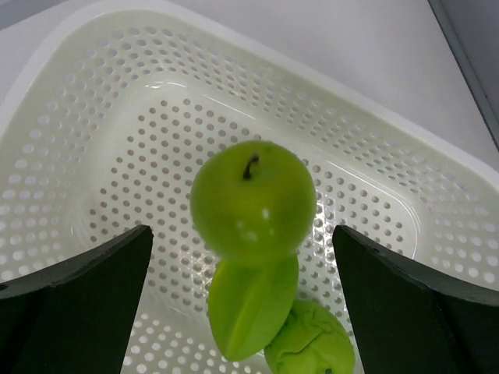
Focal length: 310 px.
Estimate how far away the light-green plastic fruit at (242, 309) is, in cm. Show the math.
True size: about 6.2 cm
Edge pixels: (208, 312), (291, 305)
Apparent size = sqrt((291 - 208)^2 + (312 - 305)^2) = 83 px
Distance = focal length * true size / apparent size = 310 * 6.2 / 83 = 23.2 cm
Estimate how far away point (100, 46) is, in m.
0.215
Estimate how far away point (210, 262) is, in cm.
27.4
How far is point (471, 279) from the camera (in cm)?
22.3
